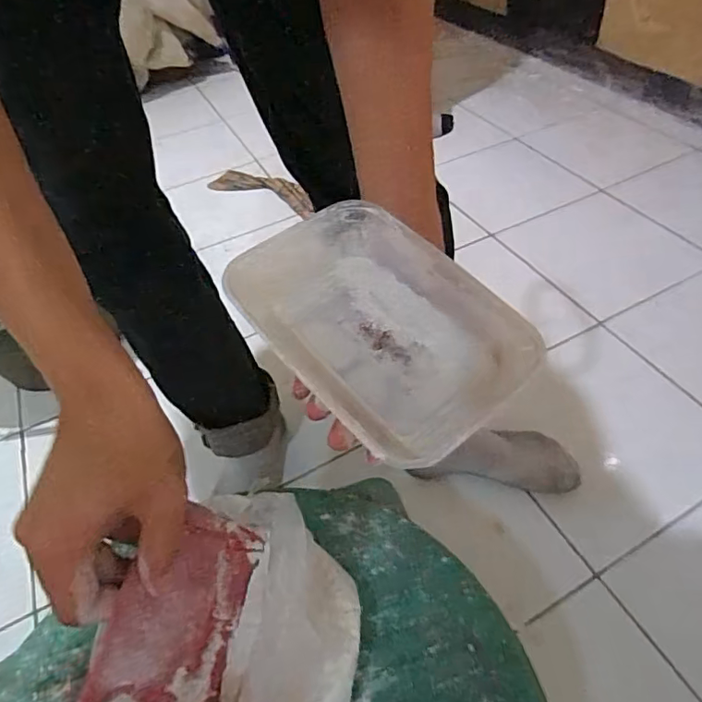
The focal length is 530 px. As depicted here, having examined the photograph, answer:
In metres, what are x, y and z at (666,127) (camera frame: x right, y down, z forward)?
(0.811, -0.574, 1.292)

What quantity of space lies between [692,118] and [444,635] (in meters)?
1.411

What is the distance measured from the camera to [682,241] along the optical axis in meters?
1.035

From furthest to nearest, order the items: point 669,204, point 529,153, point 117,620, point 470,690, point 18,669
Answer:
point 529,153 > point 669,204 > point 18,669 > point 470,690 > point 117,620

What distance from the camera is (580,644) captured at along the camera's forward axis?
0.574m

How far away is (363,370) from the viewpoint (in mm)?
330

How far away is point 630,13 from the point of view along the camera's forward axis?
1.266 m

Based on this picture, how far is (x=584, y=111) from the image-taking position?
144.7 centimetres

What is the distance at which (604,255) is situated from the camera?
3.995 ft

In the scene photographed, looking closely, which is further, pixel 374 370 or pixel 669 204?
pixel 669 204

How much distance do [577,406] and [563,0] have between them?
4.455 feet

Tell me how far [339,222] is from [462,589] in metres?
0.266

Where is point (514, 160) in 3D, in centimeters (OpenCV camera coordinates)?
(49.4, -57.4, 154.0)

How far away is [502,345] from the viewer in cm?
30.2

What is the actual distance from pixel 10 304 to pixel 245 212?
1.061 metres

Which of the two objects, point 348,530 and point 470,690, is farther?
point 348,530

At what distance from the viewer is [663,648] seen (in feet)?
1.804

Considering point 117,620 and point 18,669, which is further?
point 18,669

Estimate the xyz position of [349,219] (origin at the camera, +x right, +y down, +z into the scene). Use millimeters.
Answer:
(0, -89, 351)

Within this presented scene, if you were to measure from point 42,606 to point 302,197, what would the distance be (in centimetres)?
85.9

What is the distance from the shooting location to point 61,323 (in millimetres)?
274

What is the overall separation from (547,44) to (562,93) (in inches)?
7.76

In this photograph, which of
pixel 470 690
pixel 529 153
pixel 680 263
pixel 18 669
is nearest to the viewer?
pixel 470 690
